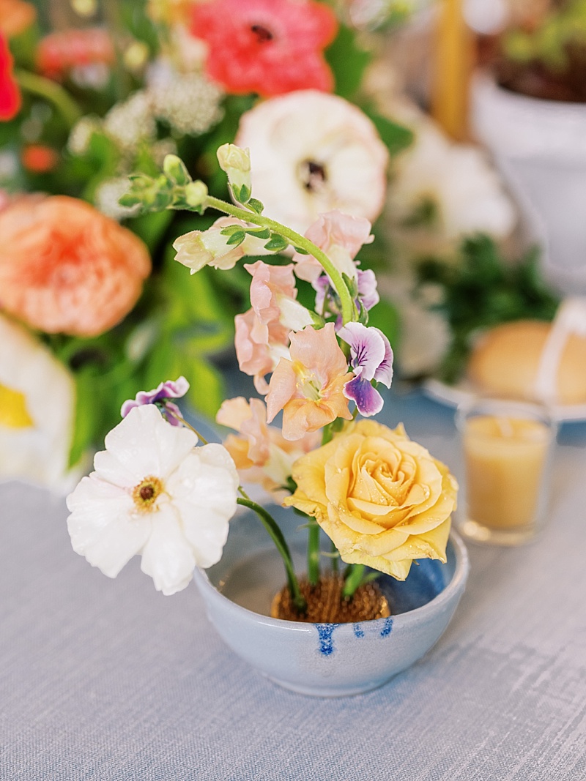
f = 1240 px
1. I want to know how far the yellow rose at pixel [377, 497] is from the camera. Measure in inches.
Roughly 21.4 in from the viewpoint.
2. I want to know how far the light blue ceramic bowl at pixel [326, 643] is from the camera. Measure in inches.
Roughly 22.2 in from the viewpoint.
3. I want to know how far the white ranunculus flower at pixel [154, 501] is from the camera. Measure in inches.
Roughly 20.4 in from the viewpoint.
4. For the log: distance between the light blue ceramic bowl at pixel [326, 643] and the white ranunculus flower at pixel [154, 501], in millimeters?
Best guess: 111 mm.
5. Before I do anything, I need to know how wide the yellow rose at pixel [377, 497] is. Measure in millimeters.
72 mm wide.
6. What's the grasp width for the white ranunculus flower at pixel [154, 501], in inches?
2.7 in
